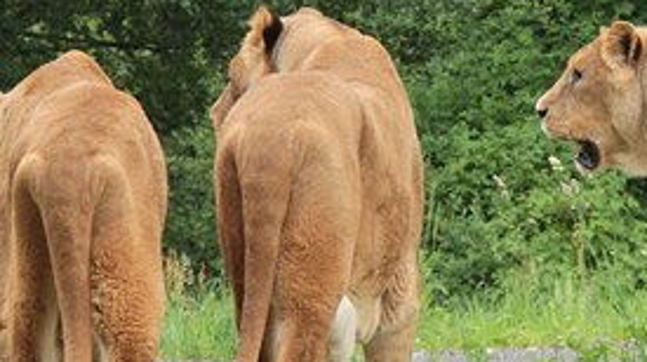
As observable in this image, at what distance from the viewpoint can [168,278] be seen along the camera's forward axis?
3176 cm

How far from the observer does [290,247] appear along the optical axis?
15.2 meters

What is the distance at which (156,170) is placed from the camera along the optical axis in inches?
622

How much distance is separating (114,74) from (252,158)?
33.9 meters

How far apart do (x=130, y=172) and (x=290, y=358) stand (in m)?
0.78

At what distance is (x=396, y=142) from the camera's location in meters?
16.5

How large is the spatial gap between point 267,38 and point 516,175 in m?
21.6

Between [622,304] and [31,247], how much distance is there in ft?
51.5

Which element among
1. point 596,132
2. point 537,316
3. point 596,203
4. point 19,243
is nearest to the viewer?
point 19,243

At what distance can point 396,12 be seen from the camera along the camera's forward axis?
159 ft

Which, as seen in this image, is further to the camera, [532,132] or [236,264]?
[532,132]

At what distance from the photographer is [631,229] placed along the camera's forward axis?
3811 centimetres

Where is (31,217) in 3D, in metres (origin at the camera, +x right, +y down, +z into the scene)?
(-0.89, 0.11, 15.12)

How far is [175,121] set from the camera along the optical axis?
5113 cm

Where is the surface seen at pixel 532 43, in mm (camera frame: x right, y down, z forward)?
(1764, -1160, 41580)

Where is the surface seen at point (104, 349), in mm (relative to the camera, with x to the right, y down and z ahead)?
(-663, 510, 15019)

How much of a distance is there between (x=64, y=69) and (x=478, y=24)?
27187 mm

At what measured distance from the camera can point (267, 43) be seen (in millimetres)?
17573

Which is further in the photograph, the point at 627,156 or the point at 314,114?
the point at 627,156

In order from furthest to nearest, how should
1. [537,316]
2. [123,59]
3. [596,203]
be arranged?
1. [123,59]
2. [596,203]
3. [537,316]

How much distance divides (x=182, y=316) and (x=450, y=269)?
9.35 m

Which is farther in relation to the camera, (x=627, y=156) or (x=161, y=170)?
(x=627, y=156)

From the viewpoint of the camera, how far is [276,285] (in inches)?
599
